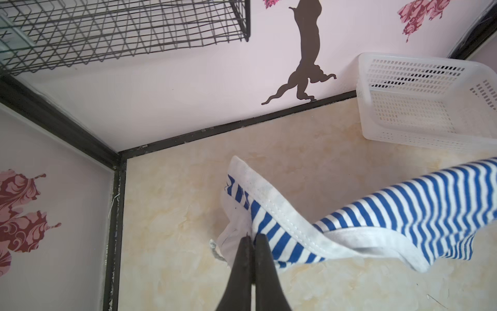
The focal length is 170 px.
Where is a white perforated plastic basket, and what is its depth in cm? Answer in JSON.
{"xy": [427, 100], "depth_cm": 55.7}
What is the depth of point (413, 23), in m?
0.492
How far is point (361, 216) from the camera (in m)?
0.133
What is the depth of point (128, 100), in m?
0.402
